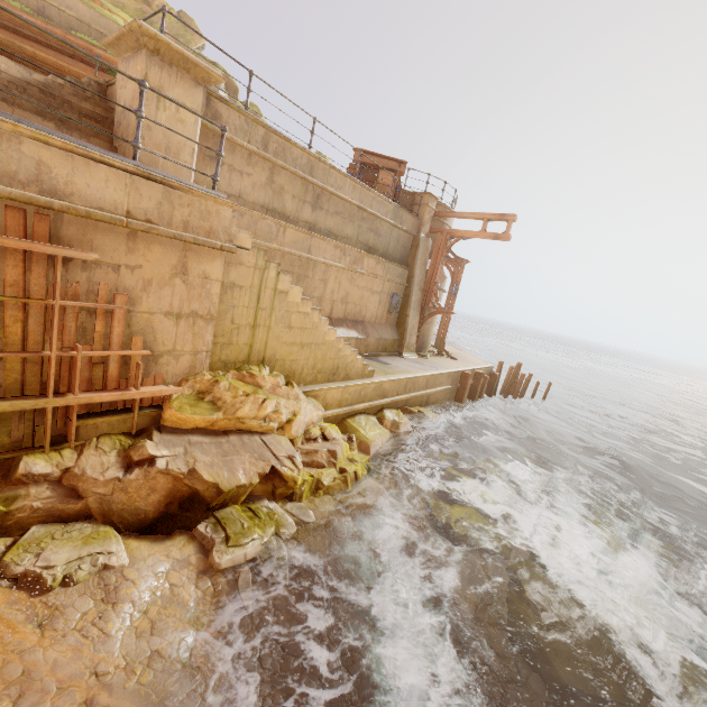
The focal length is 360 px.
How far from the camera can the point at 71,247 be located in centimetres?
436

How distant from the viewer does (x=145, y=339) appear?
533cm

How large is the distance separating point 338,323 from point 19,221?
9344 millimetres

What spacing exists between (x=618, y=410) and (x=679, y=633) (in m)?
27.4

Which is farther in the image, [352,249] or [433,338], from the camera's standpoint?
[433,338]

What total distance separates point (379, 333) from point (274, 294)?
8096 mm

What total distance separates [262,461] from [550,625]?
517 cm

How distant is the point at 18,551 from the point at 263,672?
2.99 m

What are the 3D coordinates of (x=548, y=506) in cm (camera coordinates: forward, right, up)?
(1019, 551, -433)

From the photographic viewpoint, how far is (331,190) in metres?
11.0

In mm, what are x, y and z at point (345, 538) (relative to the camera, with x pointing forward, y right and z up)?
(6145, -148, -3156)

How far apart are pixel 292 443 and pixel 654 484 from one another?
49.7 feet

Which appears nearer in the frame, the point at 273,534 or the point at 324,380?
the point at 273,534

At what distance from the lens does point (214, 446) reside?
19.4 feet

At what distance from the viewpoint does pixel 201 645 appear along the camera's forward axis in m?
3.92

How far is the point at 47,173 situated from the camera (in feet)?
13.2

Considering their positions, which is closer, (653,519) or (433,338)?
(653,519)

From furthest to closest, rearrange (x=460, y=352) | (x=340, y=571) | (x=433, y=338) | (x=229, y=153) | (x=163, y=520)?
(x=433, y=338) → (x=460, y=352) → (x=229, y=153) → (x=340, y=571) → (x=163, y=520)

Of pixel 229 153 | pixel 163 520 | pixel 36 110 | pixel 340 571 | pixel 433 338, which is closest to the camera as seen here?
pixel 163 520

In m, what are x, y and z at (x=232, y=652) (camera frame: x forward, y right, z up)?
(4.02, -1.36, -3.35)

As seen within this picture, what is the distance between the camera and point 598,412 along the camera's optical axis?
26106 mm

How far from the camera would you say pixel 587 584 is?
658 centimetres

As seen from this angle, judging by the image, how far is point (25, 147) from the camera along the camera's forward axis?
383 centimetres
